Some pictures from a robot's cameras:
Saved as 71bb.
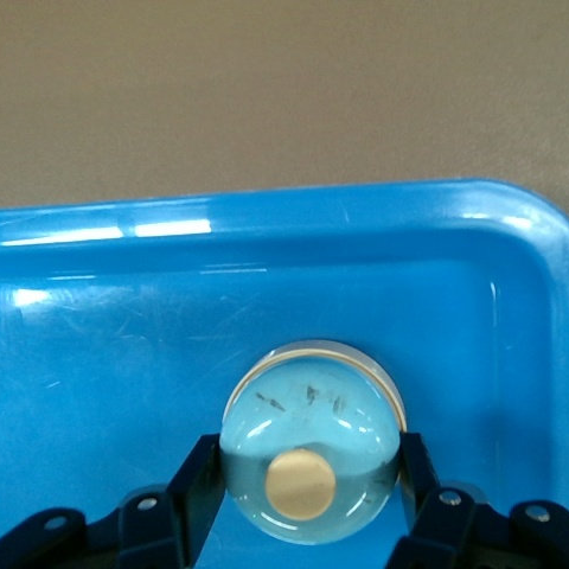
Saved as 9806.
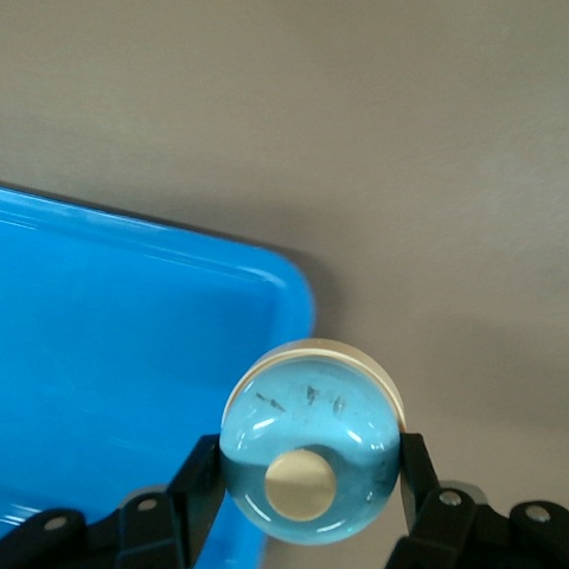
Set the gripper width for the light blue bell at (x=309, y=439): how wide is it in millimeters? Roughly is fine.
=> 54 mm.
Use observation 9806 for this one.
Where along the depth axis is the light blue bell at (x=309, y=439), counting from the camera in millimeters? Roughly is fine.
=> 129 mm.
